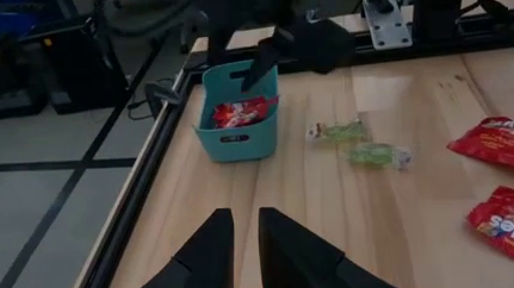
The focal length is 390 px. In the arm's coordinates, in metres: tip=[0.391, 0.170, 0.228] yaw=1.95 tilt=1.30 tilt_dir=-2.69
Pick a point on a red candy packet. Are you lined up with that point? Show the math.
Red candy packet: pixel (506, 142)
Spot straight below the gripper: below the image
Error right in the image ≈ 0.239 m
Error up in the image ≈ 0.231 m
Image right, in the arm's axes = (cos(yaw), sin(yaw)) = (cos(1.95), sin(1.95)) = (-0.370, 0.929)
Image up, in the arm's axes = (-sin(yaw), cos(yaw)) = (-0.929, -0.370)
Move = error right · image right + error up · image up = 0.239 · (-0.370, 0.929) + 0.231 · (-0.929, -0.370) = (-0.303, 0.137) m
Goal = tip + move = (0.391, 0.170) + (-0.303, 0.137) = (0.088, 0.307) m
Length of the move = √((-0.303)² + 0.137²) = 0.333 m
Lined up (within 0.02 m)? 0.333 ≥ 0.02, so no
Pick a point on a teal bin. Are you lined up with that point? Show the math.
Teal bin: pixel (233, 144)
Spot straight below the gripper: below the image
Error right in the image ≈ -0.023 m
Error up in the image ≈ 0.297 m
Image right, in the arm's axes = (cos(yaw), sin(yaw)) = (cos(1.95), sin(1.95)) = (-0.370, 0.929)
Image up, in the arm's axes = (-sin(yaw), cos(yaw)) = (-0.929, -0.370)
Move = error right · image right + error up · image up = -0.023 · (-0.370, 0.929) + 0.297 · (-0.929, -0.370) = (-0.267, -0.131) m
Goal = tip + move = (0.391, 0.170) + (-0.267, -0.131) = (0.124, 0.039) m
Length of the move = √((-0.267)² + (-0.131)²) = 0.297 m
Lined up (within 0.02 m)? 0.297 ≥ 0.02, so no
